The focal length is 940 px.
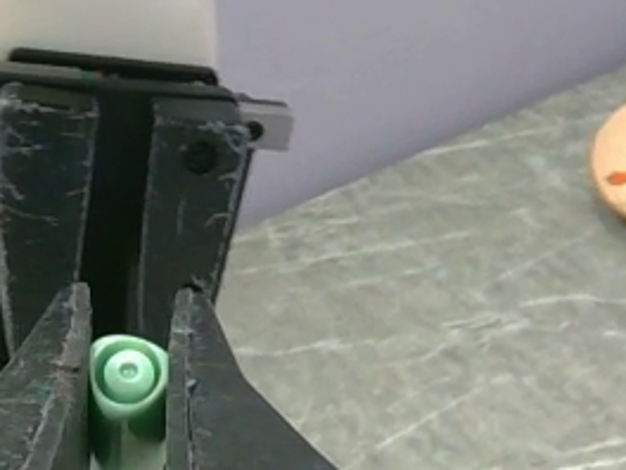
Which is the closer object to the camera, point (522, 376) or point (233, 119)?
point (233, 119)

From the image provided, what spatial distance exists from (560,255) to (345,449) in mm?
221

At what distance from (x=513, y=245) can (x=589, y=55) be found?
28.1 cm

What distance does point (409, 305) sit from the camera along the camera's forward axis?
2.315 feet

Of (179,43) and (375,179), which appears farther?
(375,179)

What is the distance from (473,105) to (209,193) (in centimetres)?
72.8

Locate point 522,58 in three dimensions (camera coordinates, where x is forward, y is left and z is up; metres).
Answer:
(0.894, -0.191, 0.164)

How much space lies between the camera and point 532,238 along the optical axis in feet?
2.399

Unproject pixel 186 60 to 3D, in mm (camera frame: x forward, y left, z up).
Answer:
(213, 29, 40)

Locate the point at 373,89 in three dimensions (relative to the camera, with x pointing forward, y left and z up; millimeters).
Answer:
(856, -53, 132)

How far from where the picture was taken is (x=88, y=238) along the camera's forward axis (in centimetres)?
19.8

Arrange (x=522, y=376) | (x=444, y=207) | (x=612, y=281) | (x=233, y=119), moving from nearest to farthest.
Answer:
(x=233, y=119) < (x=522, y=376) < (x=612, y=281) < (x=444, y=207)

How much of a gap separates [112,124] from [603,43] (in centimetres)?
80.1

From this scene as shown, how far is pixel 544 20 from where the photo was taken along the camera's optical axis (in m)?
0.883

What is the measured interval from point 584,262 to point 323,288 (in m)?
0.191

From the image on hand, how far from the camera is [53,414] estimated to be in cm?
9.2

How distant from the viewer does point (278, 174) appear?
0.868 meters

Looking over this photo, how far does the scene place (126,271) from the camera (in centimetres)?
20.4

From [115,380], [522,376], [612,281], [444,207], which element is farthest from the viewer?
[444,207]

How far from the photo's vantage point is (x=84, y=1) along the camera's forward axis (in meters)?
0.203

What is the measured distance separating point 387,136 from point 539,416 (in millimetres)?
358

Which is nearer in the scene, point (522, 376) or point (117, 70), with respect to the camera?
point (117, 70)

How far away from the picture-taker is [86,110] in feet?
0.622
